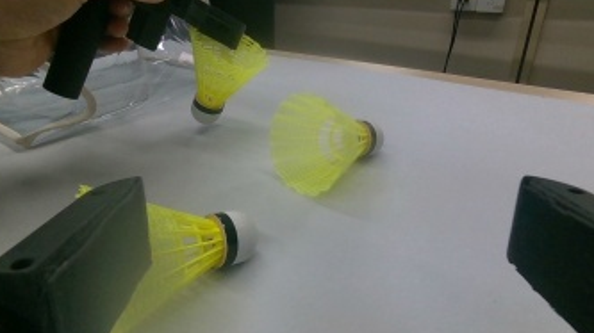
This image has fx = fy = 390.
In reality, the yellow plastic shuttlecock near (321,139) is six centimetres wide.
